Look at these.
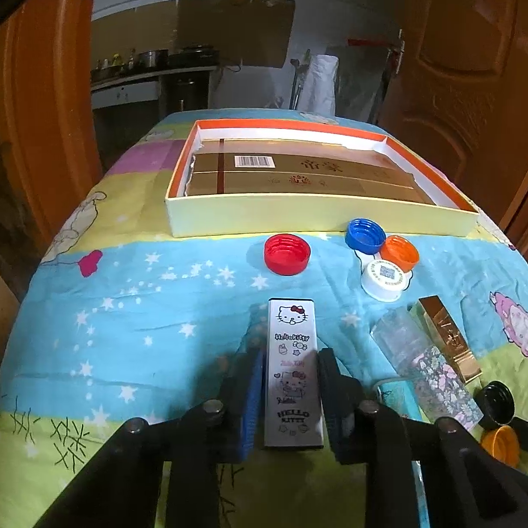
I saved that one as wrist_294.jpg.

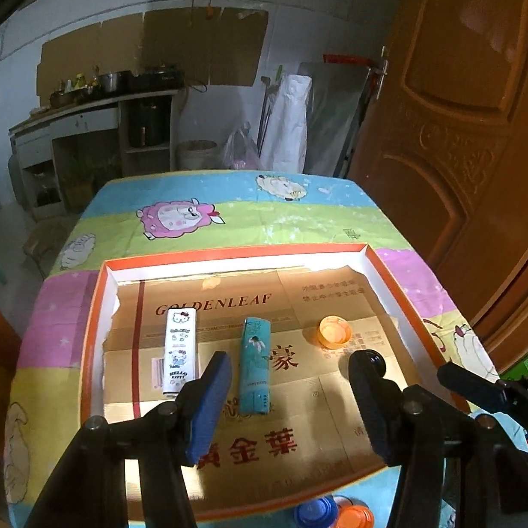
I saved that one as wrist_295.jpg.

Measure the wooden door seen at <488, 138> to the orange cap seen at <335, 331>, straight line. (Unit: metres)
0.593 meters

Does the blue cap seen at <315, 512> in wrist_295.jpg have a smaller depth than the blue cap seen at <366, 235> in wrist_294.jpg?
yes

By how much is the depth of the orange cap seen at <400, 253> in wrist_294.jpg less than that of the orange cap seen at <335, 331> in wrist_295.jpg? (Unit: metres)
0.043 meters

